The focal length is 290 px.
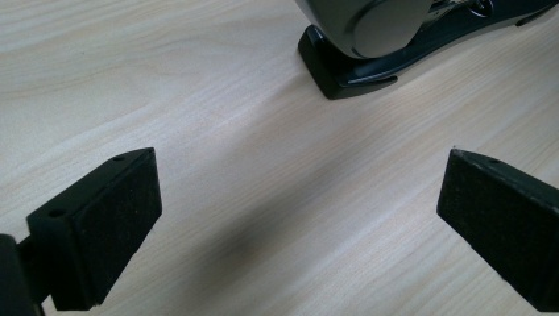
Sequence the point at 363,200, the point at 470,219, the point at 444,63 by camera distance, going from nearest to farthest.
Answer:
the point at 470,219, the point at 363,200, the point at 444,63

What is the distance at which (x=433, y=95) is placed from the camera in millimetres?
189

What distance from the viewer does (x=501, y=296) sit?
0.154 m

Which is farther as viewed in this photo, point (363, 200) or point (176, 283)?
point (363, 200)

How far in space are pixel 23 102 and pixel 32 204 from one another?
0.177 ft

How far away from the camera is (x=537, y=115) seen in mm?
199

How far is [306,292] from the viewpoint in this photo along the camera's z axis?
139 millimetres

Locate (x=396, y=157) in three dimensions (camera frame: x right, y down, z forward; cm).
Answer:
(7.0, 0.0, 17.0)

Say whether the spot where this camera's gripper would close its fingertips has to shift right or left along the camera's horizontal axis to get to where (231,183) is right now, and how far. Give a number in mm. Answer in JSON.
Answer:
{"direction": "left", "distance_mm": 35}

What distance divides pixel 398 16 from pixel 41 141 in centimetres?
17.3

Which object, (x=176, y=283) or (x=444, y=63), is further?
(x=444, y=63)

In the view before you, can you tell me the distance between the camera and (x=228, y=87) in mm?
165

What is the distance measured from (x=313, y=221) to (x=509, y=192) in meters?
0.093

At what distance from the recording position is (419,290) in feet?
0.485

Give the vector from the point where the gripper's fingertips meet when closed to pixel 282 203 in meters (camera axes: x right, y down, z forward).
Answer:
(-0.008, 0.018, 0.038)

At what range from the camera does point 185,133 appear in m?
0.153

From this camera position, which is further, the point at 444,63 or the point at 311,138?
the point at 444,63

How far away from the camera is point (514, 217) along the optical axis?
0.068m

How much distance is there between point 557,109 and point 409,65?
123 mm

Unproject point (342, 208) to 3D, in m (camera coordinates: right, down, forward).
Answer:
(0.035, 0.028, 0.155)

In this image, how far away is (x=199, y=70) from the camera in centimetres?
16.5

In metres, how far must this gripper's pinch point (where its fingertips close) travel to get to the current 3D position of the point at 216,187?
0.055

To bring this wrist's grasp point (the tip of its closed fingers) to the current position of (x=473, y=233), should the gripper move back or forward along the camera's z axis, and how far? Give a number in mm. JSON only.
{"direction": "back", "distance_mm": 33}

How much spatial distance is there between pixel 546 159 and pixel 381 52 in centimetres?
14.7

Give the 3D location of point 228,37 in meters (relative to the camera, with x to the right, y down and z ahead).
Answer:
(-0.030, -0.074, 0.175)

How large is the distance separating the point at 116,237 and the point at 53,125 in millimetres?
110

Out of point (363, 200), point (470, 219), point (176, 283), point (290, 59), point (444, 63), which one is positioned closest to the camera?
point (470, 219)
